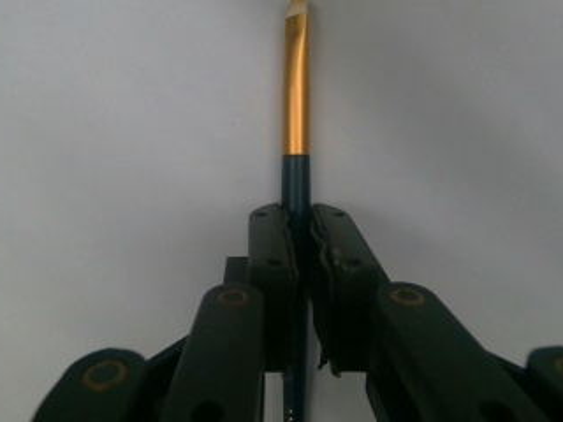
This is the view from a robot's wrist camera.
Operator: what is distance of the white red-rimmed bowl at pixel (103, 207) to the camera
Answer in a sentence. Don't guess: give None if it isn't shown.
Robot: None
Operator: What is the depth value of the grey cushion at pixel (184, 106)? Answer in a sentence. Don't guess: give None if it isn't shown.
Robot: None
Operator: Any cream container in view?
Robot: No.
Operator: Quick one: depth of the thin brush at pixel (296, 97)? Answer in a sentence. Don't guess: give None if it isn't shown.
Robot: It's roughly 10.5 cm from the lens.
